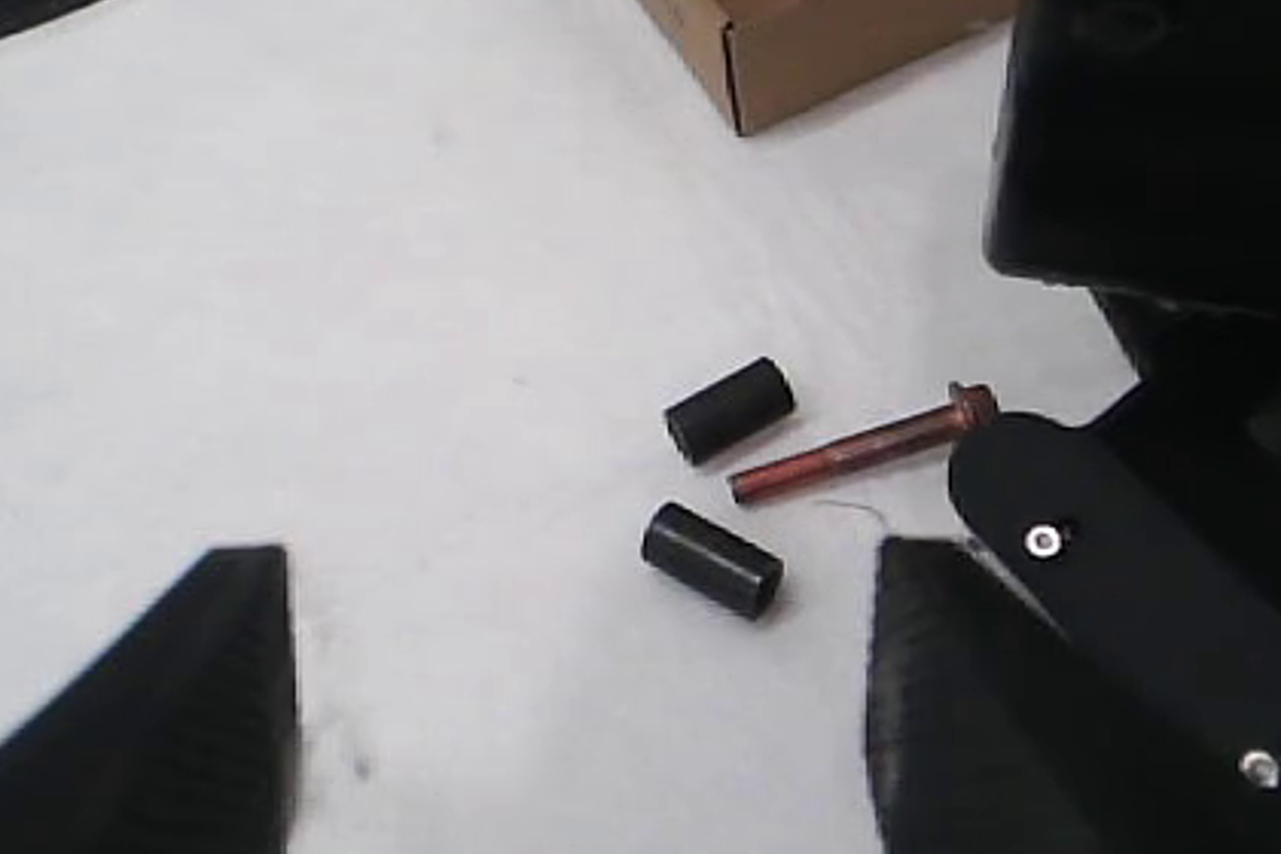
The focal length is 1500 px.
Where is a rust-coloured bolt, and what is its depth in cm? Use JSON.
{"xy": [882, 437], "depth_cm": 39.2}
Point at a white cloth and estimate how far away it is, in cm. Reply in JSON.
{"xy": [333, 245], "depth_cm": 48.9}
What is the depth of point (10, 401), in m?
0.474
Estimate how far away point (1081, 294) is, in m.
0.423
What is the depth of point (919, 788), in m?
0.105
